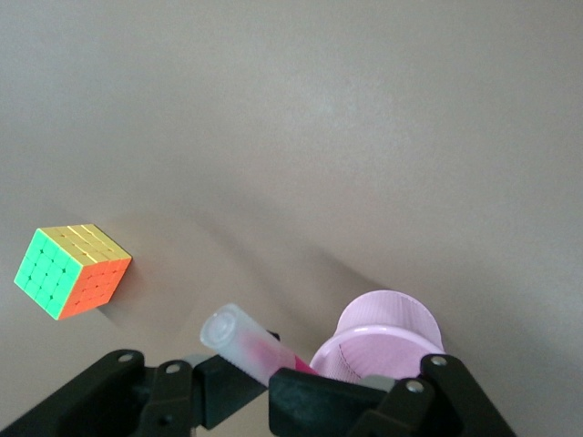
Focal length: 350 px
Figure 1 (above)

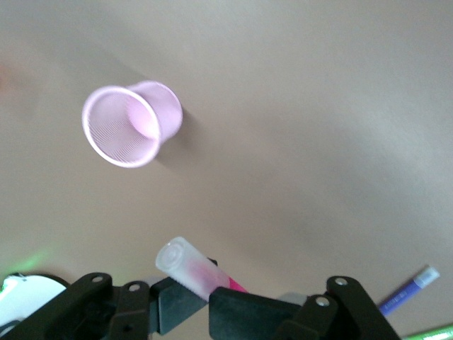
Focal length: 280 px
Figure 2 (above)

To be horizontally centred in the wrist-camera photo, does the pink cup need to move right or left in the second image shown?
right
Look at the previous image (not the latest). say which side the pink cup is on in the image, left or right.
right
